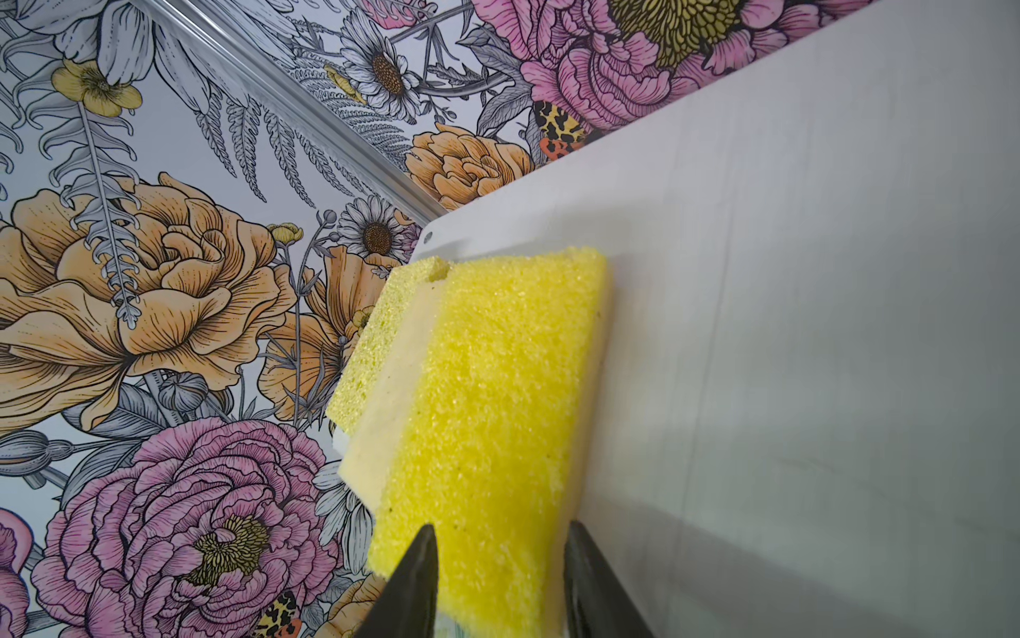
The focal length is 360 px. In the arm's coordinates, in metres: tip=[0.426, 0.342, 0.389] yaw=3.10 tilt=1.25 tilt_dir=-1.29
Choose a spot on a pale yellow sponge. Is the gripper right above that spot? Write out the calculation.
Pale yellow sponge: pixel (359, 377)
Where the gripper would land: (528, 549)
Offset right in the picture: about -0.148 m
Offset up in the picture: about 0.117 m
Picture right, in the arm's axes = (cos(yaw), sin(yaw)) = (cos(3.10), sin(3.10)) = (-0.999, 0.042)
Picture up, in the arm's axes = (-sin(yaw), cos(yaw)) = (-0.042, -0.999)
Move = offset right * picture right + offset up * picture up = -0.148 * (-0.999, 0.042) + 0.117 * (-0.042, -0.999) = (0.143, -0.123) m
Goal = tip + move = (0.426, 0.342) + (0.143, -0.123) = (0.569, 0.219) m
Distance to move = sqrt(0.143^2 + (-0.123)^2) = 0.189 m
Lined up (within 0.02 m)? 0.189 >= 0.02, so no
